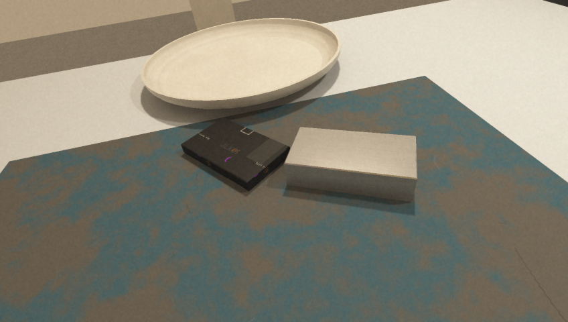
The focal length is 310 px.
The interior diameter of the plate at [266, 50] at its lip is 10.4 inches.
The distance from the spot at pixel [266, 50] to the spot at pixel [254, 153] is 10.0 inches.
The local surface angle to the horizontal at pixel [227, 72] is 0°.
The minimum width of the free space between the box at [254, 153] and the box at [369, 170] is 0.3 inches.
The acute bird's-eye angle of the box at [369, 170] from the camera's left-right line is 17°.
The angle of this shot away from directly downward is 49°.
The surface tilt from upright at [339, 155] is 90°.
